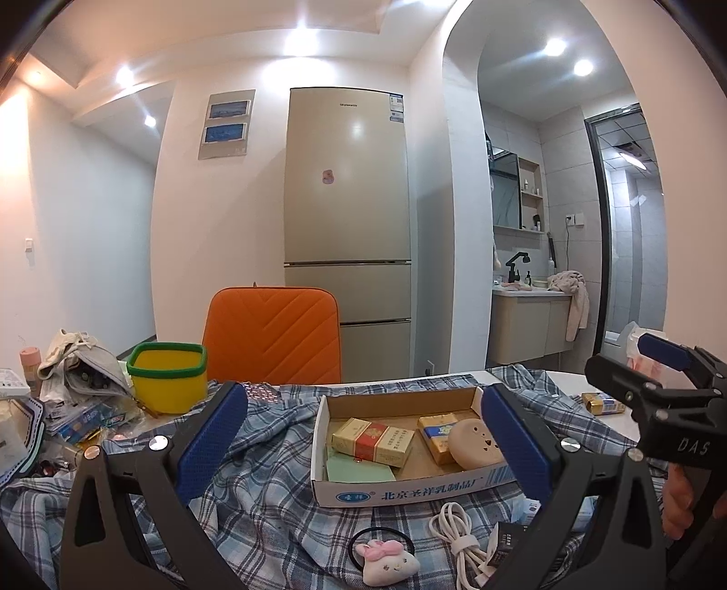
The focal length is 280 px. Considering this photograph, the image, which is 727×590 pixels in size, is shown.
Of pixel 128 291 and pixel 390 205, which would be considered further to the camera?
pixel 128 291

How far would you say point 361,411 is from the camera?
392mm

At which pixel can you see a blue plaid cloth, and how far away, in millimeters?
[273,481], 231 millimeters

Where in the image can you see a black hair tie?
[386, 563]

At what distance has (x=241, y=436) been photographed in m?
0.285

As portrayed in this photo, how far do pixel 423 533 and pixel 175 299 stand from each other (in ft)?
5.684

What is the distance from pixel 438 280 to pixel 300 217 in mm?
794

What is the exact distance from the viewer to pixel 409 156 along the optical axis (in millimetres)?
1631

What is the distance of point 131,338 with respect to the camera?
2440mm

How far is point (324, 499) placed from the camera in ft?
0.698

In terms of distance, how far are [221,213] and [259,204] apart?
233mm

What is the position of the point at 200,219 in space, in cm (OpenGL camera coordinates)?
(-95.2, 49.2, -139.4)

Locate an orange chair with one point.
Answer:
(273, 336)

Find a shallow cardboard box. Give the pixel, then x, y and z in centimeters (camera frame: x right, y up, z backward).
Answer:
(409,493), at (4.5, -17.9, -21.6)

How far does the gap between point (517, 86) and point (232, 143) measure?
202.9cm

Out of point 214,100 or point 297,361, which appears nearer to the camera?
point 297,361

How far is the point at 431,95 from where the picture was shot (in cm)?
127.2

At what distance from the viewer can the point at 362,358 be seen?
1159mm

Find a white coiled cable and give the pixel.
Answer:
(459,536)

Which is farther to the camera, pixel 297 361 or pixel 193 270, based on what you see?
pixel 193 270

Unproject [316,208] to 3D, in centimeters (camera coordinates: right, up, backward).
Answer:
(-18.0, 37.3, -104.4)

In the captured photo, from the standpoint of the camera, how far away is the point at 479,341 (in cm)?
136.4
